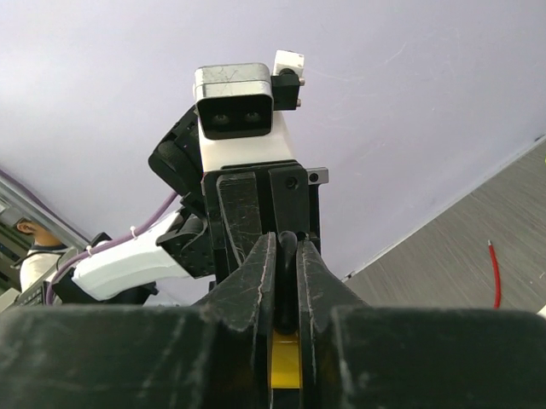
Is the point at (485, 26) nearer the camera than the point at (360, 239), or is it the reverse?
point at (485, 26)
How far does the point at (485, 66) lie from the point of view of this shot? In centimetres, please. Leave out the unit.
68.1
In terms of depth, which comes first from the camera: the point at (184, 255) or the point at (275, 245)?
point at (275, 245)
